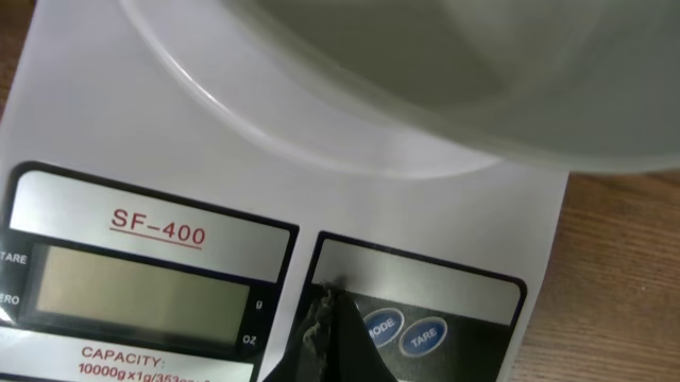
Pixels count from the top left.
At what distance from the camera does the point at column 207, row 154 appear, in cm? 8.7
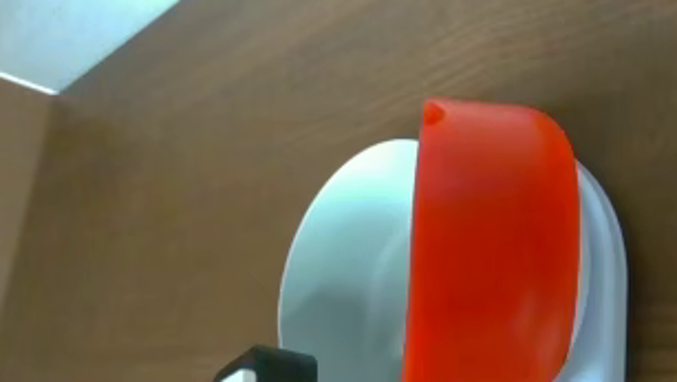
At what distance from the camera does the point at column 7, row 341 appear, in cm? 91.0
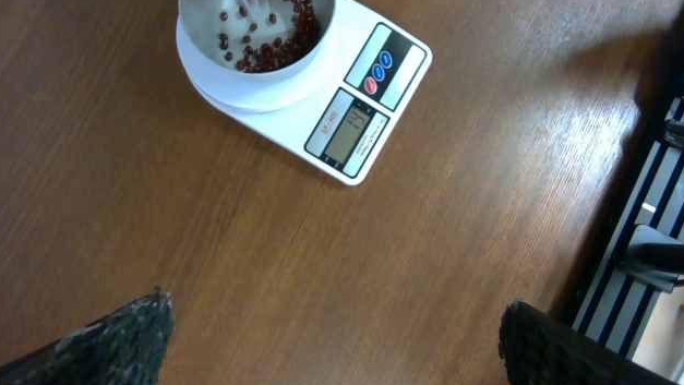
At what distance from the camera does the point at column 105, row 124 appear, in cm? 34.7
